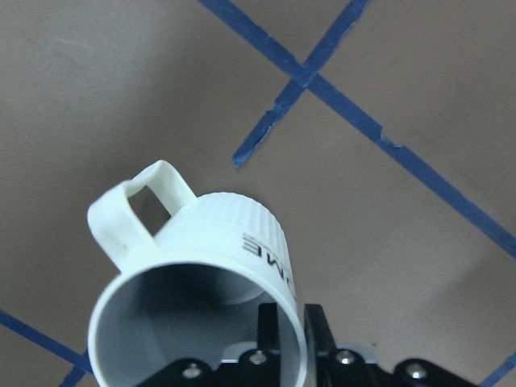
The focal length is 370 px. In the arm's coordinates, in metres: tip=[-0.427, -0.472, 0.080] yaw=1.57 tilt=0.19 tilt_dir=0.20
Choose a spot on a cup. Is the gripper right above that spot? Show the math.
Cup: pixel (189, 289)
Going straight down, the gripper lands at: (289, 328)
Offset right in the picture ≈ -0.054 m
Offset up in the picture ≈ -0.018 m (measured in the arm's xy plane; from this camera angle, the point appears above the landing spot)
Picture right, in the arm's axes = (cos(yaw), sin(yaw)) = (cos(1.57), sin(1.57)) = (0.001, 1.000)
Picture up, in the arm's axes = (-sin(yaw), cos(yaw)) = (-1.000, 0.001)
Move = offset right × picture right + offset up × picture up = -0.054 × (0.001, 1.000) + (-0.018) × (-1.000, 0.001) = (0.018, -0.054) m
Target = tip + move = (-0.427, -0.472) + (0.018, -0.054) = (-0.409, -0.526) m
Length of the move = √(0.018² + (-0.054)²) = 0.057 m
Lined up (within 0.02 m)? 0.057 ≥ 0.02, so no
